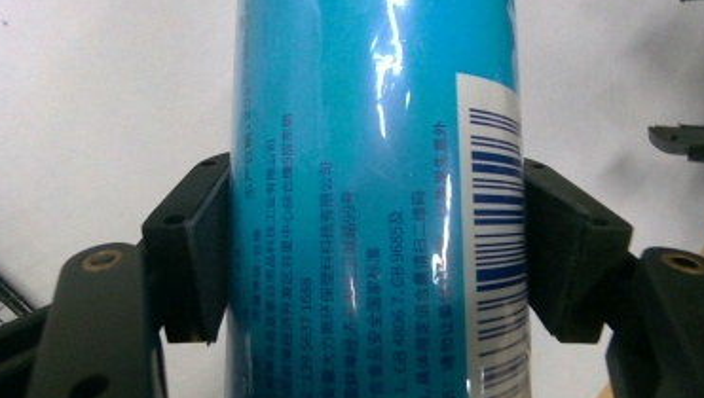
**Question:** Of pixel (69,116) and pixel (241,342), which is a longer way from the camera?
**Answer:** I'd go with pixel (69,116).

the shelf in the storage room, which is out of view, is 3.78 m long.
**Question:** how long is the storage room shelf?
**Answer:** the storage room shelf is 3.78 m long.

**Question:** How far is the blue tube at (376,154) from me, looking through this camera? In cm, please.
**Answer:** Estimated at 7.1 cm.

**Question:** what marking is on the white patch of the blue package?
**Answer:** a barcode with dark blue stripes

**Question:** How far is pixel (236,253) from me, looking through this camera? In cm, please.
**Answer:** It's roughly 8.3 cm from the lens.

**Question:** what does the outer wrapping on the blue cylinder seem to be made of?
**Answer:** it looks like shiny, thin plastic.

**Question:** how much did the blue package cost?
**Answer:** i can't tell the price from this photo.

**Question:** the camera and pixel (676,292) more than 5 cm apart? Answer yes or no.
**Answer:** yes

